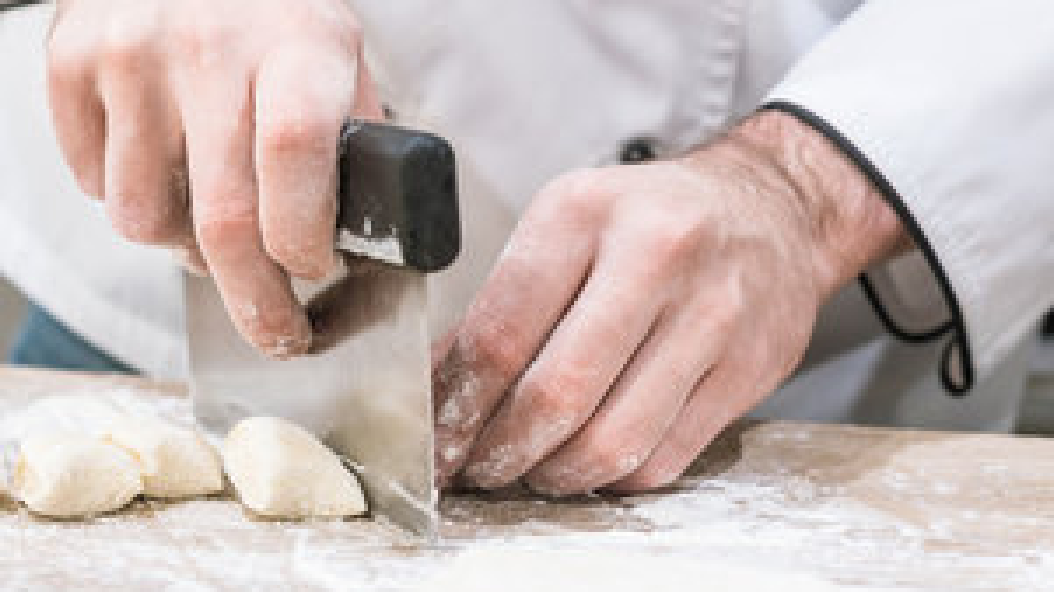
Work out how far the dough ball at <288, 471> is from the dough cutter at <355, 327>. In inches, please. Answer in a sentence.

Going straight from the dough ball at <288, 471> to the dough cutter at <355, 327> covers 1.9 inches.

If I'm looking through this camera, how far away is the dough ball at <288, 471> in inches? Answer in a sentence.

The z-distance from the camera to the dough ball at <288, 471> is 35.2 inches.

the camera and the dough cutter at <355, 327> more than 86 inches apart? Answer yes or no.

no

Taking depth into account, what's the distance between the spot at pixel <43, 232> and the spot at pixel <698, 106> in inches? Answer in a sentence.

The segment joining the spot at pixel <43, 232> and the spot at pixel <698, 106> has a length of 10.5 inches.

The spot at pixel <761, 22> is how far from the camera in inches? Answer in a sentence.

The range from the camera to the spot at pixel <761, 22> is 40.5 inches.

